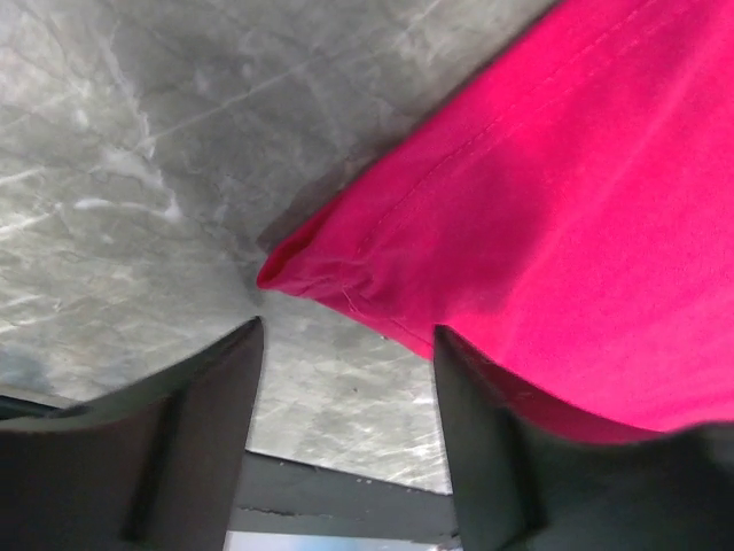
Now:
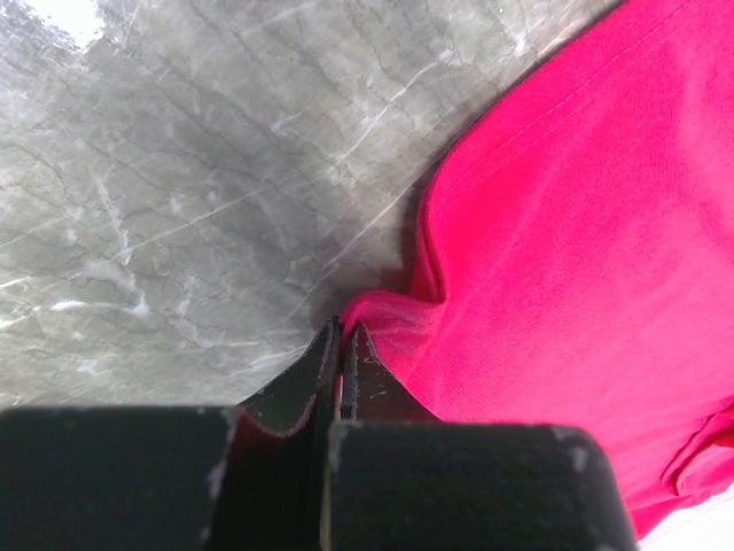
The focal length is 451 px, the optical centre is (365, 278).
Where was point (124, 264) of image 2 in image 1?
[148, 157]
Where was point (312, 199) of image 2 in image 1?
[375, 79]
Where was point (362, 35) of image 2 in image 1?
out of view
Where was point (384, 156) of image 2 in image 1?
[476, 19]
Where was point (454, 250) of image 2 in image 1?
[554, 159]
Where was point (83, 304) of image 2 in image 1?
[108, 204]
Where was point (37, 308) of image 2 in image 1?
[59, 205]
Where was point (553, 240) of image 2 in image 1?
[688, 152]
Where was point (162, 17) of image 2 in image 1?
out of view
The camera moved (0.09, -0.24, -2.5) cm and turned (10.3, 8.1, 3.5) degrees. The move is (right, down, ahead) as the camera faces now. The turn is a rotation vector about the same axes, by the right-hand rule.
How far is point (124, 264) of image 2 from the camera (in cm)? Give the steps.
In image 1: (148, 157)
Lens distortion: small
Without the rotation = (148, 157) rotated by (-10.3, -8.1, -3.5) degrees = (66, 250)
Parallax in x = 66 - 124 = -58 px
Pixels from centre = 66 - 365 = -299 px
Depth = (focal length * move right - pixels from centre * move ahead) / parallax = (451 * 0.09 - (-299) * (-2.5)) / (-58) = (40.59 - 747.5) / (-58) = -706.91 / (-58) = 12.2 cm
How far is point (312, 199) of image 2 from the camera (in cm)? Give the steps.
In image 1: (375, 79)
Lens distortion: small
Without the rotation = (375, 79) rotated by (-10.3, -8.1, -3.5) degrees = (303, 170)
Parallax in y = 170 - 199 = -29 px
Pixels from centre = 170 - 278 = -108 px
Depth = (focal length * move down - pixels from centre * move ahead) / parallax = (451 * (-0.24) - (-108) * (-2.5)) / (-29) = (-108.24 - 270) / (-29) = -378.24 / (-29) = 13.0 cm
